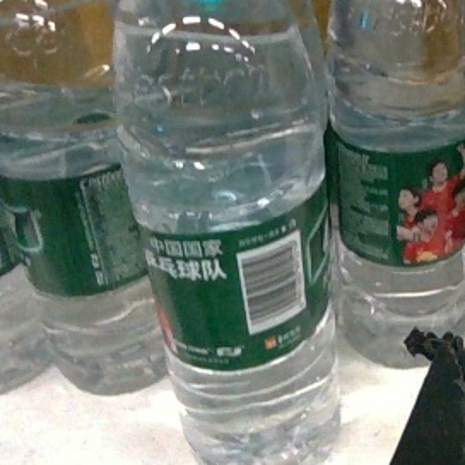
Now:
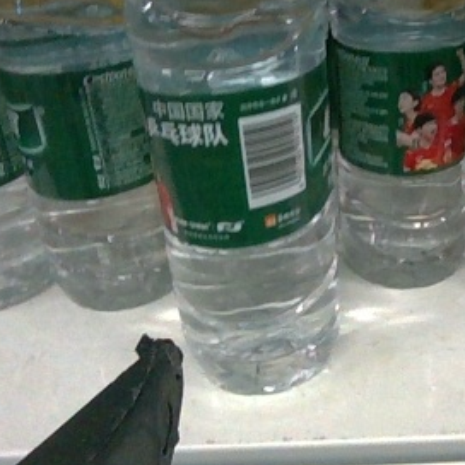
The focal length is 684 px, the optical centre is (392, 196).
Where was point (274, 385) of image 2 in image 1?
out of view
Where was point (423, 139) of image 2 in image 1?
[423, 232]
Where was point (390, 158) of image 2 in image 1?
[391, 250]
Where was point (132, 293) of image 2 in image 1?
[132, 378]
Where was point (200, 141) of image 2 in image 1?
[199, 275]
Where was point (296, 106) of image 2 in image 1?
[295, 234]
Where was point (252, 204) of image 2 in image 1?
[252, 330]
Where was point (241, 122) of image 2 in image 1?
[240, 256]
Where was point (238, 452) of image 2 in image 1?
out of view
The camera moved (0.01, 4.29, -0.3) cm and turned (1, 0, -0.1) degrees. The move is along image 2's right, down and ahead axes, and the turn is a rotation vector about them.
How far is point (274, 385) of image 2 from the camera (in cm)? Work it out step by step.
Match in image 1: out of view, so can't triangulate
Estimated depth ≈ 26.1 cm
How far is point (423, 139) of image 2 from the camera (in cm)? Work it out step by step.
Match in image 1: (423, 232)
Lens distortion: small
Corrected for the turn = (423, 232) rotated by (-1, 0, 0.1) degrees = (423, 244)
Disparity in y = 244 - 139 = 105 px
Pixels from centre = 244 - 196 = 48 px
Depth = (focal length × move down - pixels from centre × move ahead) / disparity = (684 × 4.29 - 48 × (-0.3)) / 105 = (2934.36 - (-14.4)) / 105 = 2948.76 / 105 = 28.1 cm
